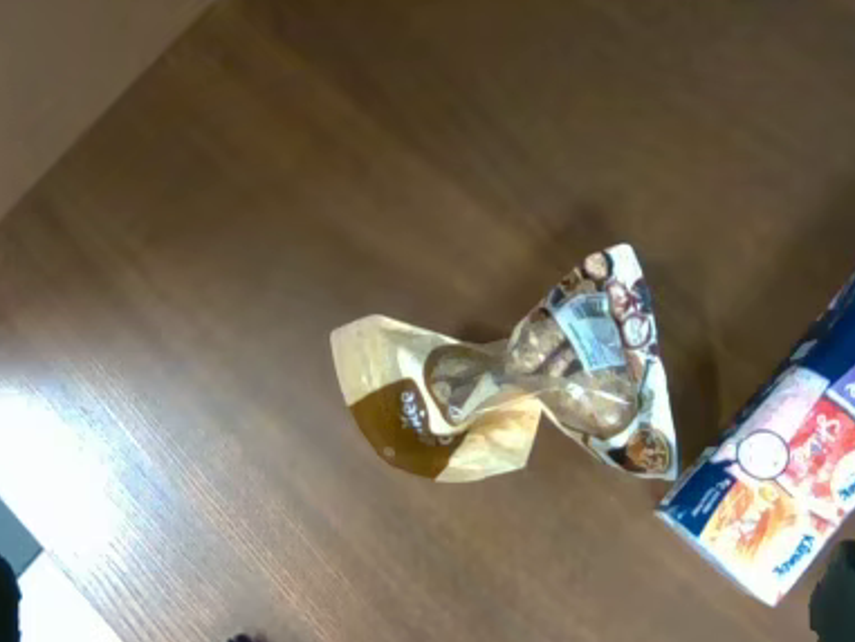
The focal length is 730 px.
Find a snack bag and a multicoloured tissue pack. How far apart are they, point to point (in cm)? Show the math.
Snack bag: at (445, 398), depth ~ 44.2 cm
Multicoloured tissue pack: at (775, 485), depth ~ 39.7 cm
Difference in the image plane ~ 18.6 cm
Depth difference = 44.2 - 39.7 = 4.5 cm
Total distance = sqrt(difference in the image plane**2 + depth difference**2) = sqrt(18.6**2 + 4.5**2) = 19.1 cm
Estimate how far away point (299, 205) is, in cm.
53.5
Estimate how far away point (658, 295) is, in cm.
48.7
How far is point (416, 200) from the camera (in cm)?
52.4
